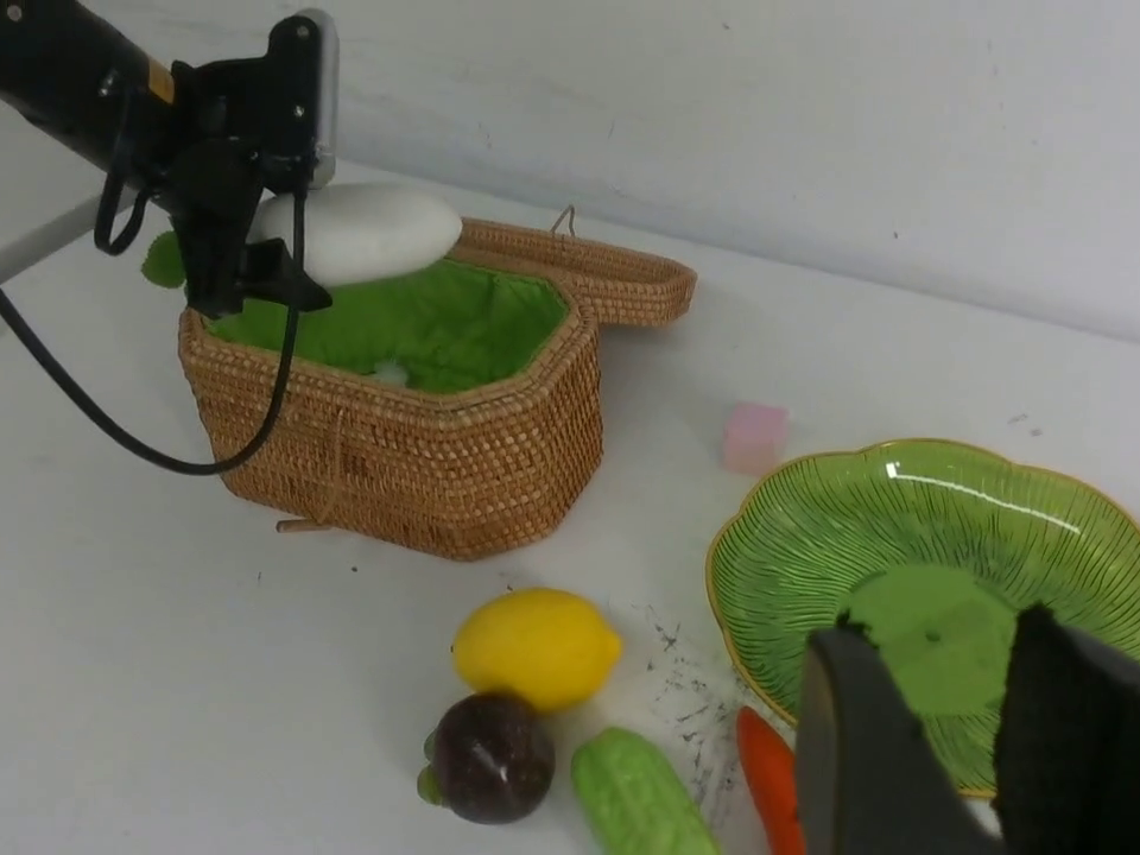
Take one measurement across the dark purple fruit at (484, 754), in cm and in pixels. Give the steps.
Real span ~ 6.2 cm
Endpoints: (435, 728), (548, 789)
Apparent span = sqrt((548 - 435)**2 + (789 - 728)**2) = 128 px
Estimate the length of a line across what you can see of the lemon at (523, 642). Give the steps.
Real span ~ 8.2 cm
Endpoints: (464, 622), (609, 672)
Apparent span = sqrt((609 - 464)**2 + (672 - 622)**2) = 153 px
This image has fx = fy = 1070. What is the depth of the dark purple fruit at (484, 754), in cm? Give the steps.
Depth = focal length * real span / apparent span = 1070 * 6.2 / 128 = 51.8 cm
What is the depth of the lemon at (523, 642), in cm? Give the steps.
Depth = focal length * real span / apparent span = 1070 * 8.2 / 153 = 57.3 cm
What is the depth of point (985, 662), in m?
0.596
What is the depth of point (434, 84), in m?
1.028
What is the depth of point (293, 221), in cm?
55.0
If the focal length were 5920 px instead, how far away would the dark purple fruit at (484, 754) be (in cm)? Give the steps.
Depth = focal length * real span / apparent span = 5920 * 6.2 / 128 = 286.8 cm
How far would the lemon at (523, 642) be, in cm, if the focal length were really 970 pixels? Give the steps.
Depth = focal length * real span / apparent span = 970 * 8.2 / 153 = 52.0 cm
